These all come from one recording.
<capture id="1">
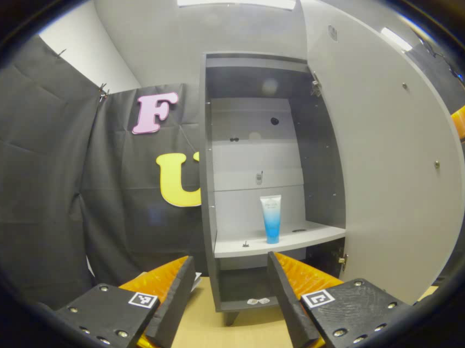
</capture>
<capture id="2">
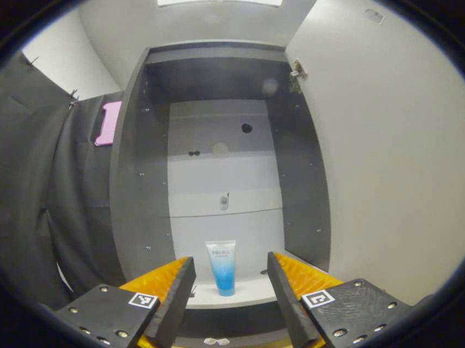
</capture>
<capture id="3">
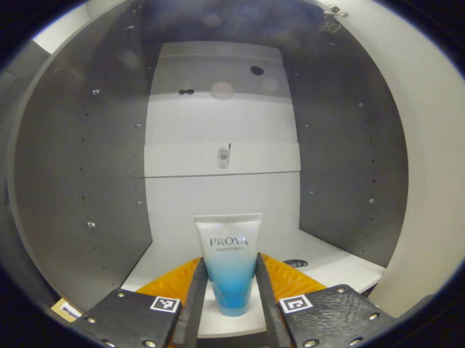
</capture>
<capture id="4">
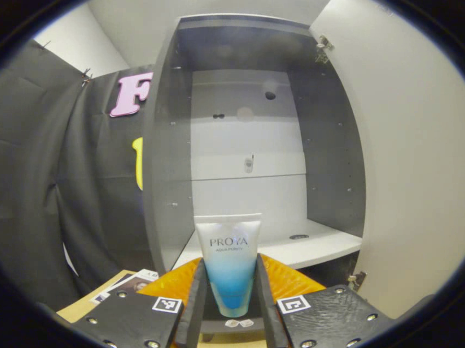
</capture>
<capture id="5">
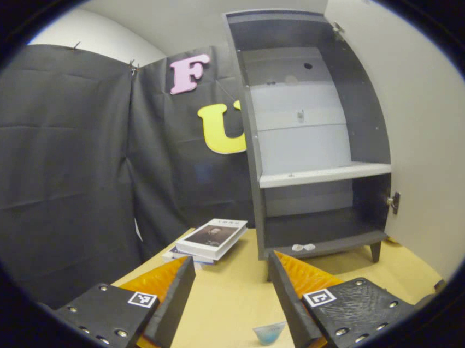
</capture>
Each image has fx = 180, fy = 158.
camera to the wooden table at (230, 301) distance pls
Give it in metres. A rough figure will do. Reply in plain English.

0.36 metres, roughly.

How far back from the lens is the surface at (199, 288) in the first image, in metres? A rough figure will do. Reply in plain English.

I'd say 0.65 metres.

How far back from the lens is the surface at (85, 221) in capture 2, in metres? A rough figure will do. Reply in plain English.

About 0.64 metres.

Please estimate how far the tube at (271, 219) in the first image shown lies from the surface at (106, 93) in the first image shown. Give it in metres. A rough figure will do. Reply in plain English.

Close to 1.47 metres.

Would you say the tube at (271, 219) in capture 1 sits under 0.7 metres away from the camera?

Yes

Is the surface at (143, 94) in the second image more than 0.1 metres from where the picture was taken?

Yes

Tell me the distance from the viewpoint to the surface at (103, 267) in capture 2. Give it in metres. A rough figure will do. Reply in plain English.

About 0.60 metres from the camera.

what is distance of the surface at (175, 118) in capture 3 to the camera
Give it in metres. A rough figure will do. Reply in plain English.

Approximately 0.38 metres.

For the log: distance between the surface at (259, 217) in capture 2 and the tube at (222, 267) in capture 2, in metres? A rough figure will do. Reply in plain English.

Just about 0.31 metres.

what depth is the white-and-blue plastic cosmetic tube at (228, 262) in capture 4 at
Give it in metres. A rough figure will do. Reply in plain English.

Approximately 0.12 metres.

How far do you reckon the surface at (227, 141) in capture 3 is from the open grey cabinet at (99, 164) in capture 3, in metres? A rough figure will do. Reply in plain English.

Roughly 0.28 metres in a straight line.

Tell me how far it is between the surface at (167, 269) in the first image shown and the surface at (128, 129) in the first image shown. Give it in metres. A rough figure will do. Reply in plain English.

It's about 1.11 metres.

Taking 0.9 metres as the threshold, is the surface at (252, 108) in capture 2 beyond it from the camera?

No

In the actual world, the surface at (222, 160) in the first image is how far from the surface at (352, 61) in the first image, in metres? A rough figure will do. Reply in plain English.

Around 0.62 metres, point to point.

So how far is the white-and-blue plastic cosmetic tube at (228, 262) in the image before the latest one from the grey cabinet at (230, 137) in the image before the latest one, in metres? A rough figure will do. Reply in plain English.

Roughly 0.48 metres.

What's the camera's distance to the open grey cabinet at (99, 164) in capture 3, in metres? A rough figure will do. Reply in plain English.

It's about 0.17 metres away.

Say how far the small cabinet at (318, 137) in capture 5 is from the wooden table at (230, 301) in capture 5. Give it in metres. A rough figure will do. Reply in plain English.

Roughly 0.71 metres in a straight line.

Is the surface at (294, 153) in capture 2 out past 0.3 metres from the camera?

Yes

